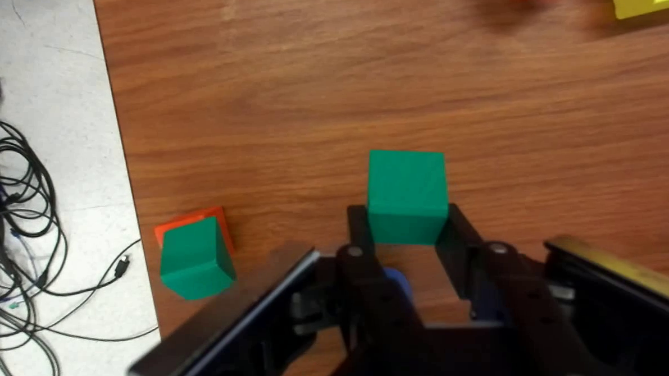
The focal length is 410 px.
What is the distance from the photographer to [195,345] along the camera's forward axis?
88 millimetres

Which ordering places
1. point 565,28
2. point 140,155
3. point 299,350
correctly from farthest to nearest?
point 140,155 > point 565,28 > point 299,350

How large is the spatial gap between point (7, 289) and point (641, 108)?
1.449 metres

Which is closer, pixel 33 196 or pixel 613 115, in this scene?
pixel 613 115

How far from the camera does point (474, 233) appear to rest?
14.2 cm

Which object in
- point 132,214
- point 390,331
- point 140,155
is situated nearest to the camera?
point 390,331

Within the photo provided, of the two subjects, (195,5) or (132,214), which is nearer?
(195,5)

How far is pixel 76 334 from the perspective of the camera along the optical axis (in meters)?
1.163

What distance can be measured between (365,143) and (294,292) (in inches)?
5.78

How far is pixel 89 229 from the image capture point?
43.74 inches

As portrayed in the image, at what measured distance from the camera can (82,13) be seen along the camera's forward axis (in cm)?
101.1

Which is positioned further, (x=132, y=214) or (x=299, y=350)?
(x=132, y=214)

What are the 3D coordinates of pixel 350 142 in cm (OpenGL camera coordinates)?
(1.0, 2.7, -24.4)

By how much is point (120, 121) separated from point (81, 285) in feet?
3.587

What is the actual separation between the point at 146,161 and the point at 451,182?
0.186 metres

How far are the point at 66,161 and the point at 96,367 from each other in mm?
587

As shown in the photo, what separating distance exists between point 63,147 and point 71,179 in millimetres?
83

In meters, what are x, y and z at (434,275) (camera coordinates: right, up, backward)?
(0.062, -0.054, -0.253)

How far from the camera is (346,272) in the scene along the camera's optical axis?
0.376 feet

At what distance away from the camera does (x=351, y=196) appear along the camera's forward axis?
250 millimetres

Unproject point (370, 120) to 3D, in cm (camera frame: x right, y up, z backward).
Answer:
(2.1, 4.0, -24.1)

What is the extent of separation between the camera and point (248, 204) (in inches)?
10.09

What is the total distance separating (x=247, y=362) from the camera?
0.286 ft
